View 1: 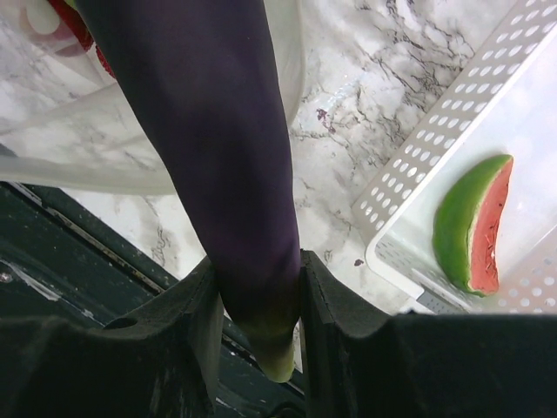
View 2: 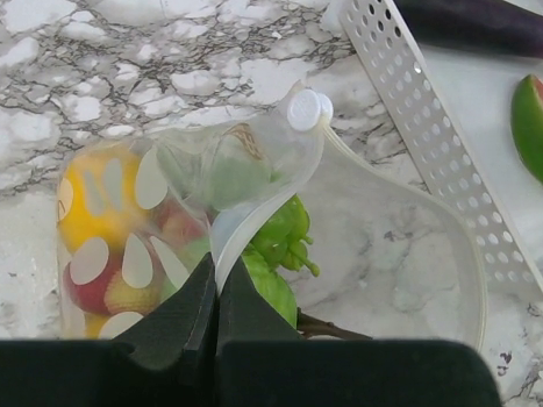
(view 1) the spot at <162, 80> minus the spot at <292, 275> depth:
-3.6 cm
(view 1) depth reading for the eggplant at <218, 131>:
9.2 cm
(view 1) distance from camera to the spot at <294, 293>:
12.4 cm
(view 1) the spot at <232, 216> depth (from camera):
10.4 cm
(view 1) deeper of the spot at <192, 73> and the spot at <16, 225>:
The spot at <16, 225>
